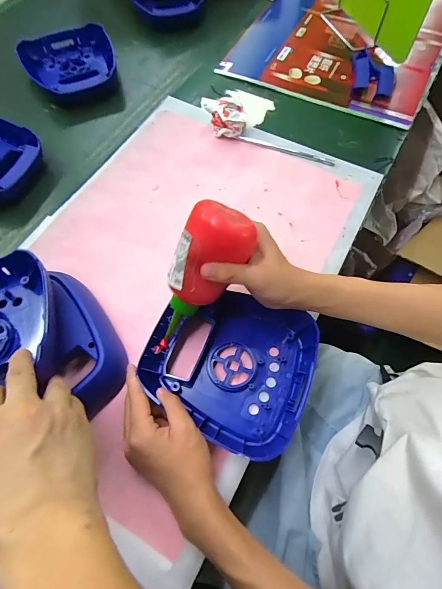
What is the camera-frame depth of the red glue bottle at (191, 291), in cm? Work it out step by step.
Edge pixels: (220, 202), (157, 353)
Actual span parallel to the image plane: about 16.3 cm
Span in pixels = sqrt((220 - 157)^2 + (353 - 202)^2) = 164 px
Focal length: about 340 px
Distance = focal length * actual span / span in pixels = 340 * 16.3 / 164 = 33.8 cm
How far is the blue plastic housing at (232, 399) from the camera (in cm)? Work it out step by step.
Edge pixels: (148, 339), (307, 398)
Actual span parallel to the image plane: about 19.3 cm
Span in pixels = sqrt((307 - 148)^2 + (398 - 339)^2) = 170 px
Distance = focal length * actual span / span in pixels = 340 * 19.3 / 170 = 38.6 cm
